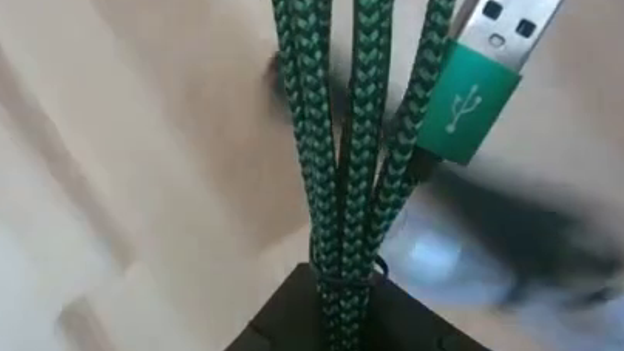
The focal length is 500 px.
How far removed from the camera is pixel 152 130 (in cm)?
19.5

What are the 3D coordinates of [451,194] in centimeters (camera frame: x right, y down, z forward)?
(5.3, 0.7, 19.5)

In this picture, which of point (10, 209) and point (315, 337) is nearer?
point (315, 337)

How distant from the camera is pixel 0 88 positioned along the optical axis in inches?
7.68

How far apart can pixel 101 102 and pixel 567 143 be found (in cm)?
18.1

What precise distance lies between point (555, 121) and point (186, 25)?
0.480 feet

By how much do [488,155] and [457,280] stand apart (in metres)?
0.049

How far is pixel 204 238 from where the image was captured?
0.195 m

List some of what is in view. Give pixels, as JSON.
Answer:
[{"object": "black-and-green braided cord", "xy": [322, 99]}]

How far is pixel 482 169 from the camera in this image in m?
0.195

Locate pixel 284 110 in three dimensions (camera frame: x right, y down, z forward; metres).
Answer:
(-0.011, -0.025, 0.195)

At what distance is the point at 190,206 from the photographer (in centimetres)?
19.5

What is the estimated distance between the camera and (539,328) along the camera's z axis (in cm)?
19.4

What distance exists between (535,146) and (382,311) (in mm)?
140

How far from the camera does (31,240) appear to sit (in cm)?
19.5

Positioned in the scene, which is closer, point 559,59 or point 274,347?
point 274,347

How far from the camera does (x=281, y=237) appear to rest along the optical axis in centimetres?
19.5
